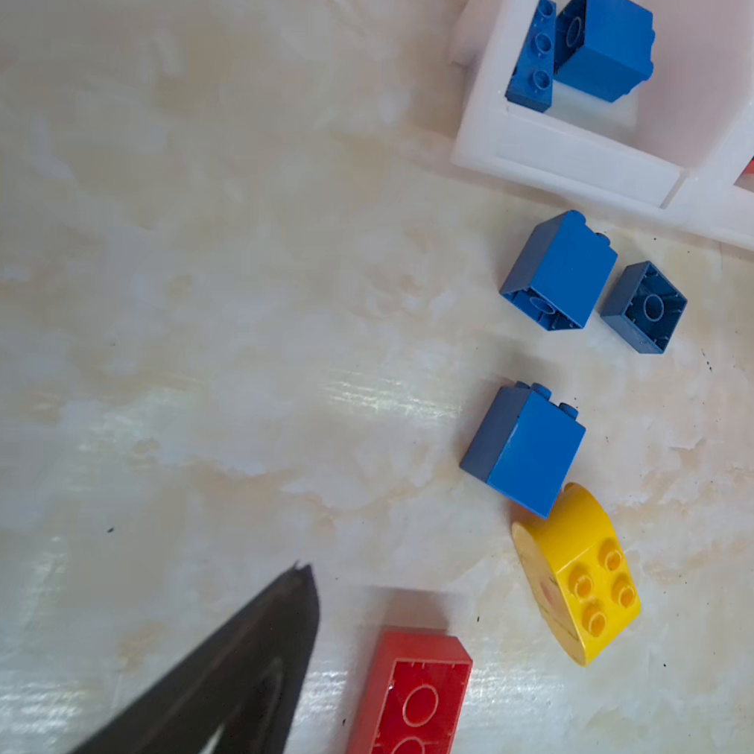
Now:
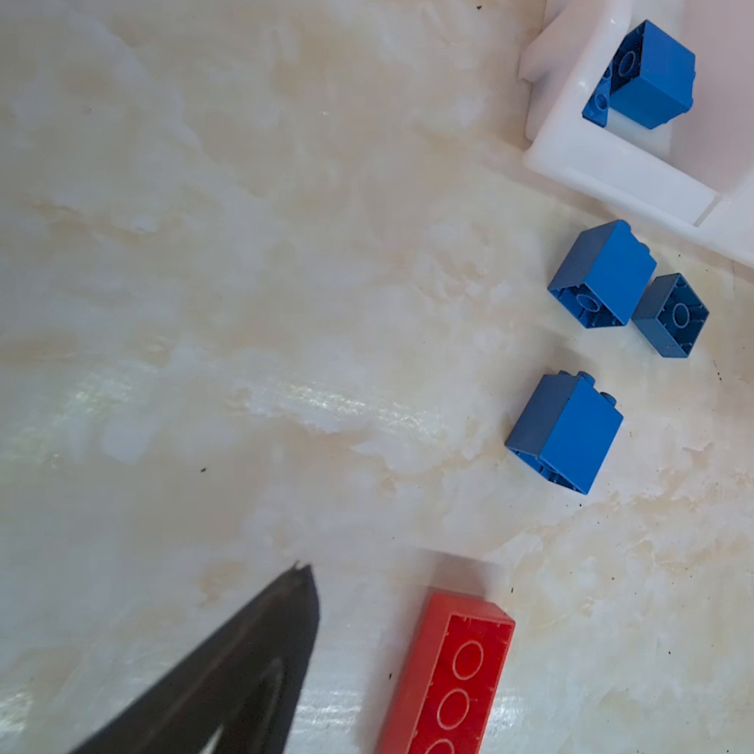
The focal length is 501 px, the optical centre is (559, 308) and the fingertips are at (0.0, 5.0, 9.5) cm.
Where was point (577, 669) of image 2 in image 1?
[559, 693]
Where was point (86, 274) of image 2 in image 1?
out of view
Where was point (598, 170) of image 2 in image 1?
[538, 158]
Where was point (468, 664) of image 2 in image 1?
[420, 709]
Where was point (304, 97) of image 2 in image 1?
[193, 112]
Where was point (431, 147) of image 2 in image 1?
[349, 150]
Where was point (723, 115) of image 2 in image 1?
[688, 79]
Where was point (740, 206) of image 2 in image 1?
[711, 180]
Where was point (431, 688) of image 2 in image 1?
[379, 738]
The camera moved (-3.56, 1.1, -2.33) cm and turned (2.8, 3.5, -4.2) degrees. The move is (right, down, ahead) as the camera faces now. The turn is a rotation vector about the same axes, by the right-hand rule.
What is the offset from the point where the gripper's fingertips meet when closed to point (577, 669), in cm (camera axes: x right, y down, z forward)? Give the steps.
In image 1: (559, 693)
Lens distortion: small
With the camera's turn undone = (559, 693) rotated by (-2.8, -3.5, 4.2) degrees = (497, 733)
Parallax in x = 497 - 577 = -80 px
Pixels from centre = 497 - 559 = -62 px
Depth = (focal length · move right - pixels from centre · move ahead) / parallax = (501 · (-3.56) - (-62) · (-2.33)) / (-80) = (-1783.56 - 144.46) / (-80) = -1928.02 / (-80) = 24.1 cm
Right of the camera ≈ 0.9 cm
Down from the camera ≈ 16.4 cm
From the fingertips = (right, down, depth) - fingertips = (0.9, 16.4, 24.1) - (0.0, 5.0, 9.5) = (0.9, 11.4, 14.6) cm
Between the fingers? no
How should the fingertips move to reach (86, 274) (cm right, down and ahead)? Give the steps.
In image 1: out of view, so can't triangulate
Depth ≈ 15.6 cm
Right of the camera = (x - centre x) · depth / focal length = (86 - 559) · 15.6 / 501 = -14.7 cm
Down from the camera = (y - centre y) · depth / focal length = (274 - 308) · 15.6 / 501 = -1.1 cm
From the fingertips = (right, down, depth) - fingertips = (-14.7, -1.1, 15.6) - (0.0, 5.0, 9.5) = (-14.7, -6.1, 6.1) cm
Between the fingers? no
